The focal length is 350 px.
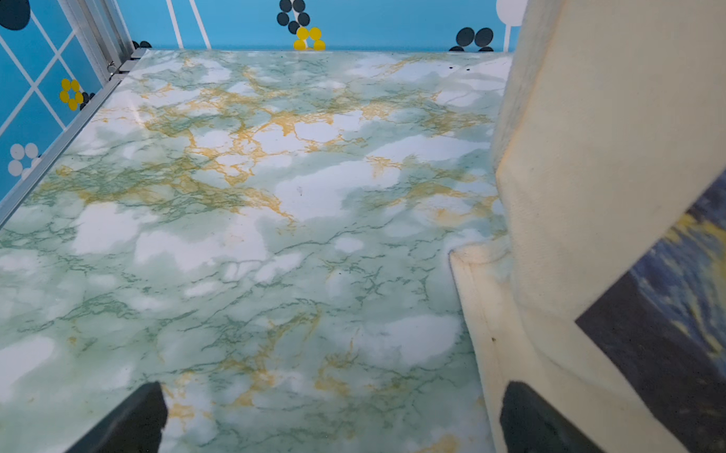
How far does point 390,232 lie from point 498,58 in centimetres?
25.7

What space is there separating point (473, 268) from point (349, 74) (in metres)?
0.223

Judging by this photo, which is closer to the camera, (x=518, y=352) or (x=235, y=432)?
(x=235, y=432)

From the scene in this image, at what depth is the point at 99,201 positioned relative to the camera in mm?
230

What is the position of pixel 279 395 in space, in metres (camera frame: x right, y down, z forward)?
(-0.040, 0.074, 0.169)

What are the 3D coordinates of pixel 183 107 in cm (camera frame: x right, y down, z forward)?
(-16.3, -10.2, 29.9)

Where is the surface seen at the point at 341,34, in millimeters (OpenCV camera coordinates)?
(-27, -217, 409)

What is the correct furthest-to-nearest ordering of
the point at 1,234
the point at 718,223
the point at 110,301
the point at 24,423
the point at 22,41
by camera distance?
the point at 22,41, the point at 1,234, the point at 110,301, the point at 24,423, the point at 718,223

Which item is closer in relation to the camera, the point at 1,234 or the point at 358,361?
the point at 358,361

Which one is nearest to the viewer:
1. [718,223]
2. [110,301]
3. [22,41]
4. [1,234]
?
[718,223]

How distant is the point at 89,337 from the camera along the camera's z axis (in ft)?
0.577

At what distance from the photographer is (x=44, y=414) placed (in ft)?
0.505

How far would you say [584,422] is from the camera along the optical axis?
169mm

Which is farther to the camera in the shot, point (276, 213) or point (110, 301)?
point (276, 213)

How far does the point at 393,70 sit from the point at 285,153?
155mm

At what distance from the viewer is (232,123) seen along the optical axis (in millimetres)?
287

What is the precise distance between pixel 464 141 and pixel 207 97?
0.232 m

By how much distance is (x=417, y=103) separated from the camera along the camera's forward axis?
320mm

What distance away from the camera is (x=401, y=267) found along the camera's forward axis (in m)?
0.216

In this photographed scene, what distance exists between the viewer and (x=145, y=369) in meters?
0.170

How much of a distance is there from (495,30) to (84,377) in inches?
18.66

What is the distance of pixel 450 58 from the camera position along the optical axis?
1.229 feet

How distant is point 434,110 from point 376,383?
222 millimetres
